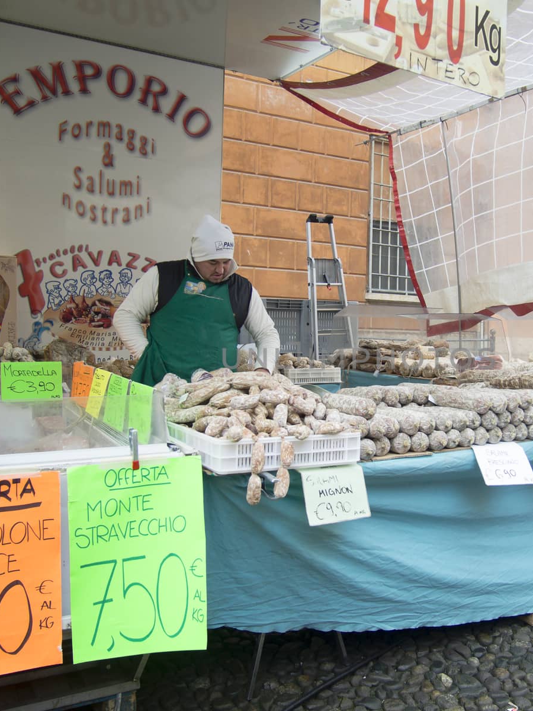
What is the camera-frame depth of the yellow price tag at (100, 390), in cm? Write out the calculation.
Opposite edges: (104, 369), (91, 416)
Actual size across the view: about 18.3 cm
Apparent size = sqrt((104 - 91)^2 + (416 - 369)^2) = 49 px
Focal length: about 650 px
Depth = focal length * actual size / apparent size = 650 * 18.3 / 49 = 242.8 cm
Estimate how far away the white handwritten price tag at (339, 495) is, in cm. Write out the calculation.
Opposite edges: (304, 499), (366, 488)
Actual size across the view: about 19.7 cm
Apparent size = sqrt((366 - 304)^2 + (499 - 488)^2) = 63 px
Depth = focal length * actual size / apparent size = 650 * 19.7 / 63 = 203.3 cm
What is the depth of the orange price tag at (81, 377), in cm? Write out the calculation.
Opposite edges: (82, 362), (79, 397)
Actual size across the view: about 15.9 cm
Apparent size = sqrt((82 - 79)^2 + (397 - 362)^2) = 35 px
Depth = focal length * actual size / apparent size = 650 * 15.9 / 35 = 295.3 cm
